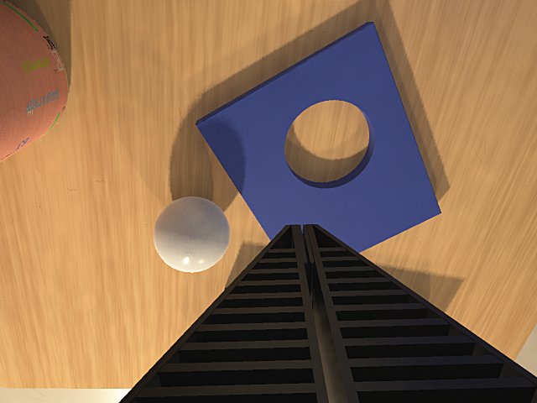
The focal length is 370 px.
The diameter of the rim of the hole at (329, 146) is 0.048m.
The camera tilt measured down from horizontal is 63°.
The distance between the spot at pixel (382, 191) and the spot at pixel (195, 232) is 0.106m.
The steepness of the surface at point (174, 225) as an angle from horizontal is 49°.
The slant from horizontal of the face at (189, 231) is 36°.
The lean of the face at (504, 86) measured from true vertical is 90°.
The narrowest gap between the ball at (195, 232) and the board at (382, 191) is 0.013m.
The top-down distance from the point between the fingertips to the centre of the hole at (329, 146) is 0.029m.
